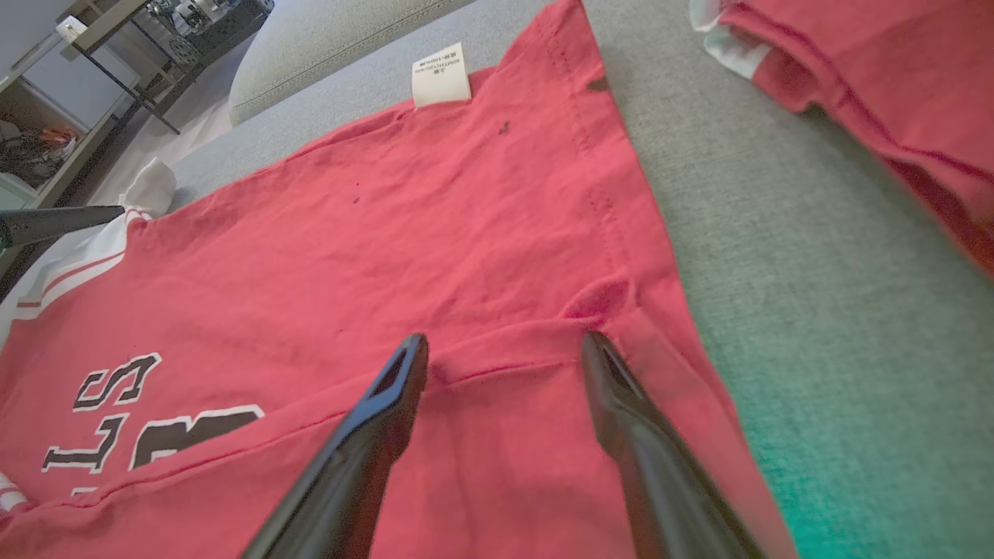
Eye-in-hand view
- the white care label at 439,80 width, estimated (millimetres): 25
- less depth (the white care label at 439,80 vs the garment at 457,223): garment
